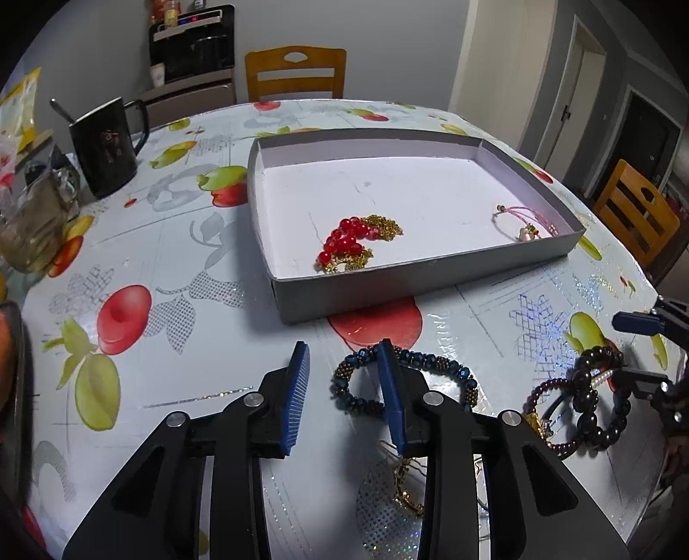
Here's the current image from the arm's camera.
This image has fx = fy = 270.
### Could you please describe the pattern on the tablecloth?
It is white with printed red and green fruit, leaves and silvery decorative shapes.

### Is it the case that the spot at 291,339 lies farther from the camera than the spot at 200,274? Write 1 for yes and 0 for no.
0

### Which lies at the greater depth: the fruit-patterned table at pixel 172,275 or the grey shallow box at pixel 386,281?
The fruit-patterned table

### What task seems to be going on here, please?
The gripper seems to be picking up jewellery from the table, probably to sort it into the open box.

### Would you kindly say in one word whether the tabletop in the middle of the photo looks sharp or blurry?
Sharp

